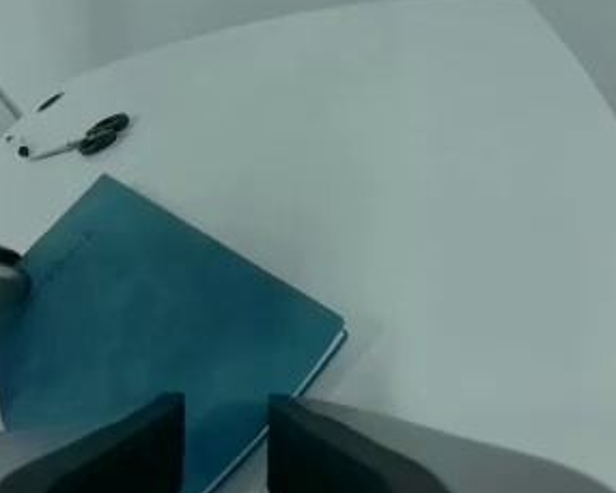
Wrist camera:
the depth at the spot at column 490, row 179, in metres?
0.171 m.

What's the distance to the spot at column 74, row 113 from the camera position, in metres?
0.388 m.

Of the spot at column 429, row 177 and the spot at column 78, row 330, which lies nearer to the camera?
The spot at column 78, row 330.

Are the camera and the spot at column 261, row 80 less than 0.7 m apart? Write 1 for yes and 0 for no.
1

